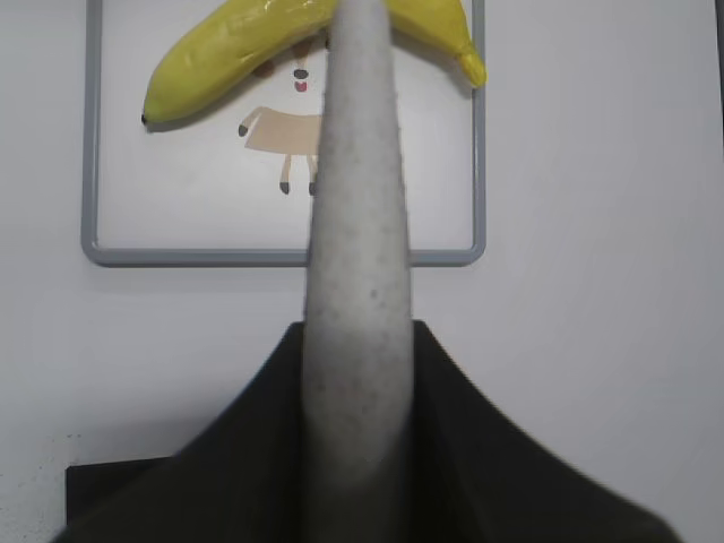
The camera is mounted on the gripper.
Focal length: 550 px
How far are the surface at x=151, y=141 and the surface at x=96, y=70 from each other? Answer in mm. 46 mm
What's the depth of the surface at x=399, y=40 in this frame? Answer in mm. 319 mm
Is the surface at x=151, y=141 or the surface at x=652, y=483 the nearer one? the surface at x=151, y=141
How far off is the surface at x=431, y=186 from whoever took this picture? Answer in mm. 322 mm
What's the distance from my viewpoint to the surface at x=96, y=70? Answer in mm. 297 mm
From the camera, how far is the surface at x=188, y=174? Answer in mm. 302 mm
